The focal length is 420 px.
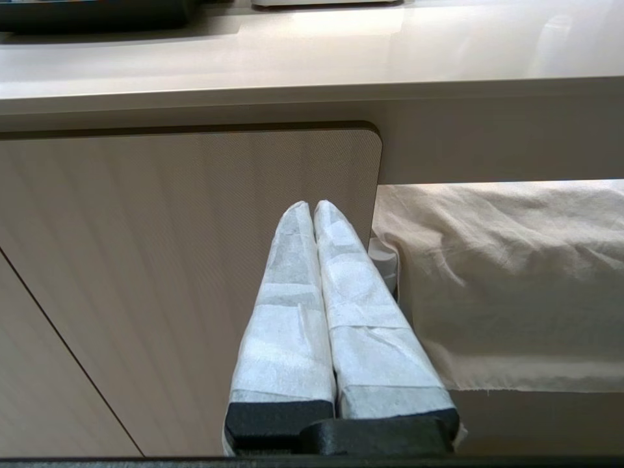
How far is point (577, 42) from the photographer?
421mm

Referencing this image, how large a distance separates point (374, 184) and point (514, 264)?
39.0 cm

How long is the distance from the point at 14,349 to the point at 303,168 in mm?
525

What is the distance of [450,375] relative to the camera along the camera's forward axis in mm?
697

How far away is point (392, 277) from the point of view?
26.10 inches

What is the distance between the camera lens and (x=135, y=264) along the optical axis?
0.469 m

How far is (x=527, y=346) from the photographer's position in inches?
28.79

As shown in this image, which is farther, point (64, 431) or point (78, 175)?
point (64, 431)

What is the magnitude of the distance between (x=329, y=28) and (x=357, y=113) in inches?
5.82

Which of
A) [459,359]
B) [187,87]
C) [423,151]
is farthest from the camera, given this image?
[459,359]

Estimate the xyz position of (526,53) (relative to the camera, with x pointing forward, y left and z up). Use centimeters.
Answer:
(39.9, -19.1, 16.2)

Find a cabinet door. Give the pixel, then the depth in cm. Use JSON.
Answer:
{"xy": [153, 273], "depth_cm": 48.0}

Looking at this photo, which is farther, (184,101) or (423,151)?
(423,151)

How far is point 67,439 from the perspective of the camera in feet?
2.631

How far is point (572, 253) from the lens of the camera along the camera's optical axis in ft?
2.253

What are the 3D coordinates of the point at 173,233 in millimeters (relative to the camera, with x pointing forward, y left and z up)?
(439, 147, 1)

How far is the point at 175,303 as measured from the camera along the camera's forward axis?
519 millimetres

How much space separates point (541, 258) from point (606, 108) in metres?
0.351
